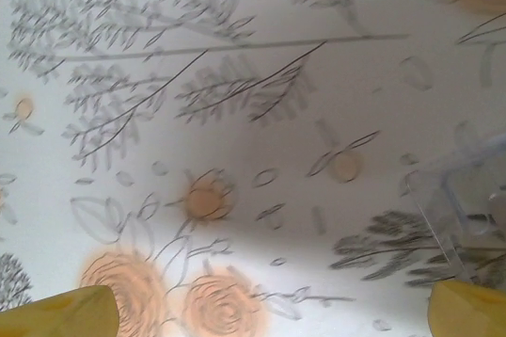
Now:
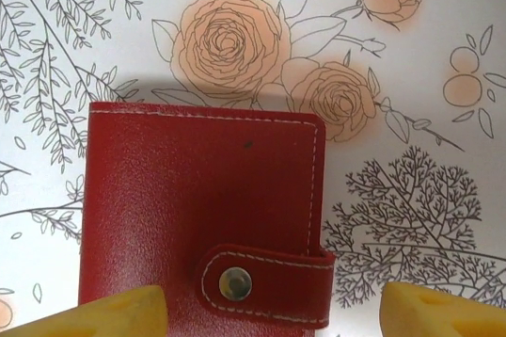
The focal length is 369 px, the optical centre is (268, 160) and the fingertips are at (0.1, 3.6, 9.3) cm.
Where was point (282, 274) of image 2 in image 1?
out of view
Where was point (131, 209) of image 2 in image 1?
out of view
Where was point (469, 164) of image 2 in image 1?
[12, 247]
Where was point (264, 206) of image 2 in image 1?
out of view
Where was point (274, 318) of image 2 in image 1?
out of view
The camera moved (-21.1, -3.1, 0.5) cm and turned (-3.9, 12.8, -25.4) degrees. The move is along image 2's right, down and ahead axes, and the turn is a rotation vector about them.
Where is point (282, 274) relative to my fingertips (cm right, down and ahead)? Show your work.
In image 1: out of view, so can't triangulate
Depth ≈ 10.7 cm
Right of the camera = (x − centre x) × depth ÷ focal length = (282 − 268) × 10.7 ÷ 369 = 0.4 cm
Down from the camera = (y − centre y) × depth ÷ focal length = (274 − 160) × 10.7 ÷ 369 = 3.3 cm
From the fingertips = (right, down, depth) − fingertips = (0.4, 3.3, 10.7) − (0.1, 3.6, 9.3) = (0.3, -0.3, 1.4) cm
Would closing now pinch that exact spot? maybe
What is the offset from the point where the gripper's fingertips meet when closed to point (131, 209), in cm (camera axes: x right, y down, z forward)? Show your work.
In image 1: out of view, so can't triangulate
Depth ≈ 11.2 cm
Right of the camera = (x − centre x) × depth ÷ focal length = (131 − 268) × 11.2 ÷ 369 = -4.2 cm
Down from the camera = (y − centre y) × depth ÷ focal length = (209 − 160) × 11.2 ÷ 369 = 1.5 cm
From the fingertips = (right, down, depth) − fingertips = (-4.2, 1.5, 11.2) − (0.1, 3.6, 9.3) = (-4.3, -2.1, 1.9) cm
Would closing now pinch that exact spot? no
